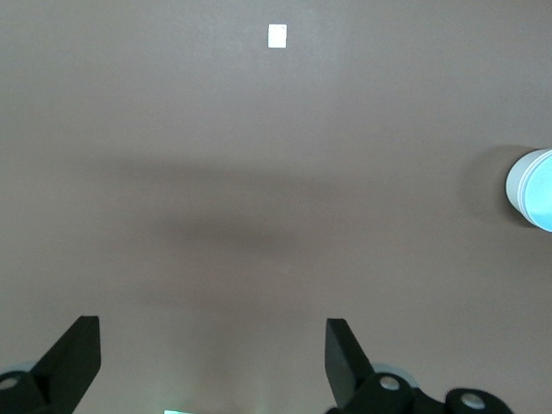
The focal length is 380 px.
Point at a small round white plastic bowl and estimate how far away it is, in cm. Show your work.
Position in the image: (528, 181)
Opposite edges: (529, 154), (529, 220)
Apparent size = 220 − 154 = 66 px
Physical size ≈ 9.6 cm
Depth = focal length × physical size ÷ apparent size = 380 × 9.6 ÷ 66 = 55.3 cm
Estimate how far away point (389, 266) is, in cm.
61.5
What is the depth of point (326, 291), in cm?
62.7
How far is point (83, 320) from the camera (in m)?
0.142
